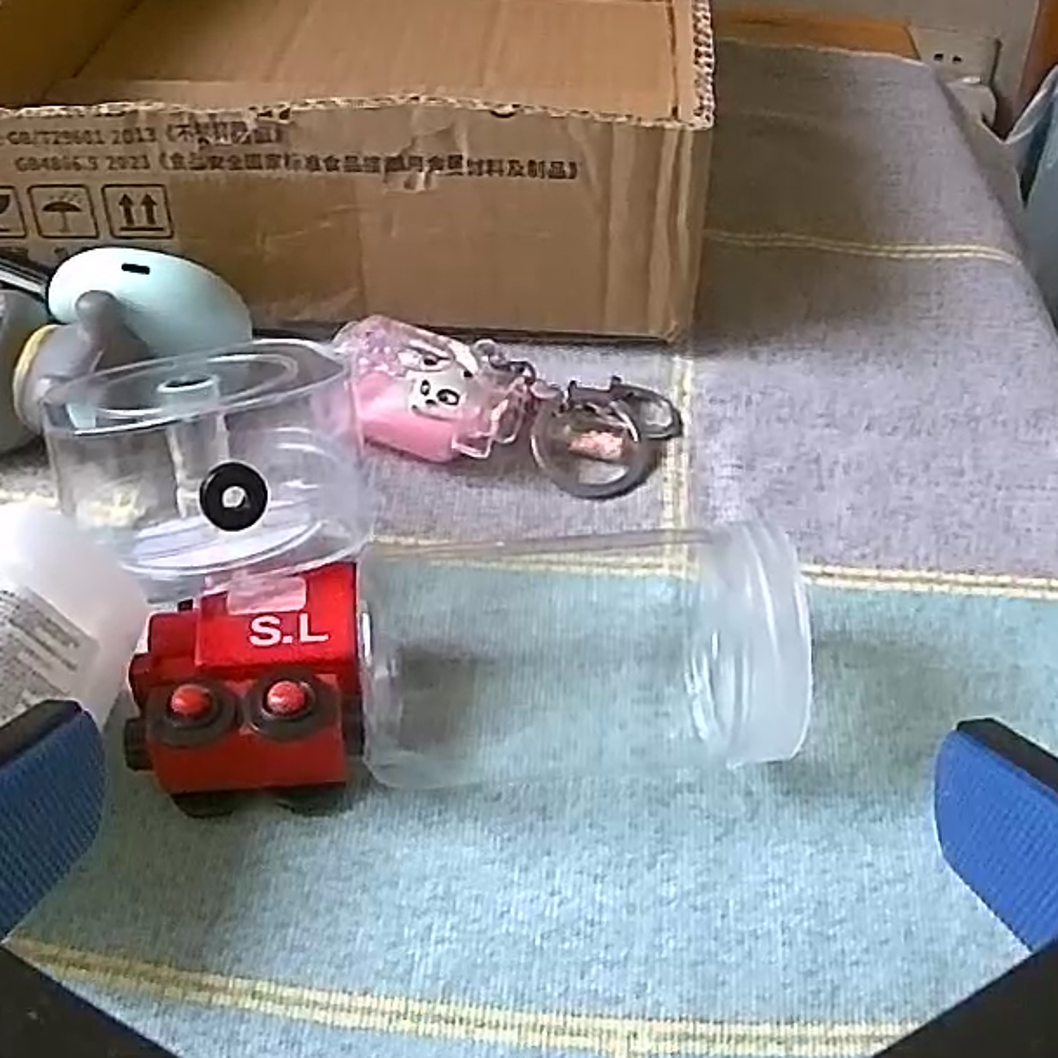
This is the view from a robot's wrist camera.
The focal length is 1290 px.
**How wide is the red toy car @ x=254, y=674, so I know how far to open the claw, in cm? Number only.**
4.9

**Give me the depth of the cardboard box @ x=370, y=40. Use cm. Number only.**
51.3

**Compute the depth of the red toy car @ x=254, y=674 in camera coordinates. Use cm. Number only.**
26.2

